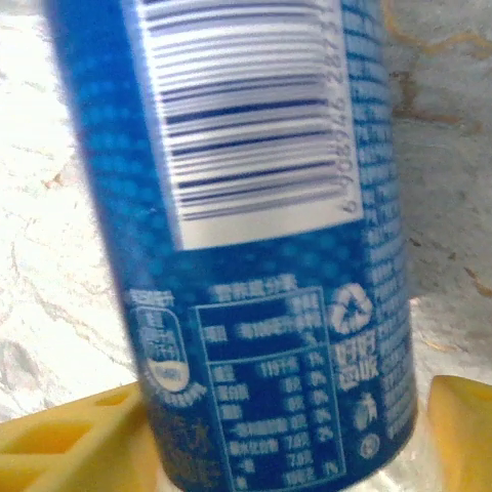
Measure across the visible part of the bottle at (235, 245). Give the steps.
Real size ~ 4.8 cm
Edge pixels: (109, 261), (400, 225)
Size in the image = sqrt((400 - 109)**2 + (261 - 225)**2) = 293 px
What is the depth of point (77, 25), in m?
0.053
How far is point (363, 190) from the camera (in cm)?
6.2
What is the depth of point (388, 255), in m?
0.066
